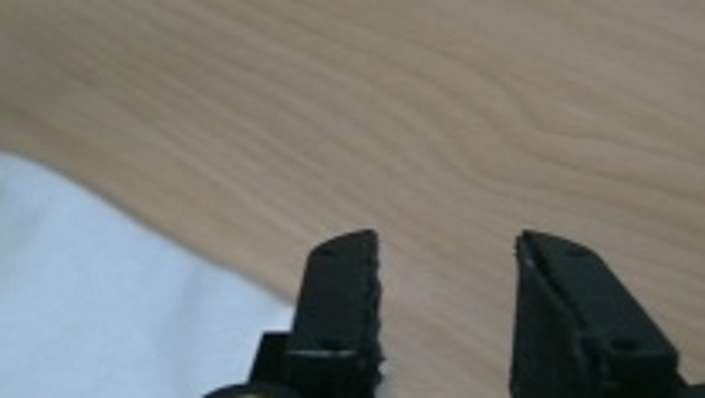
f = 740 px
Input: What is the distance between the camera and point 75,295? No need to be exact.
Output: 190 millimeters
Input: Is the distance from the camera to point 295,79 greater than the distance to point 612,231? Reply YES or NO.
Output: YES
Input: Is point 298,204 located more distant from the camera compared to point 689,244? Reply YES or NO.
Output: YES
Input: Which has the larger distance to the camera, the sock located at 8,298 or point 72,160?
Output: point 72,160
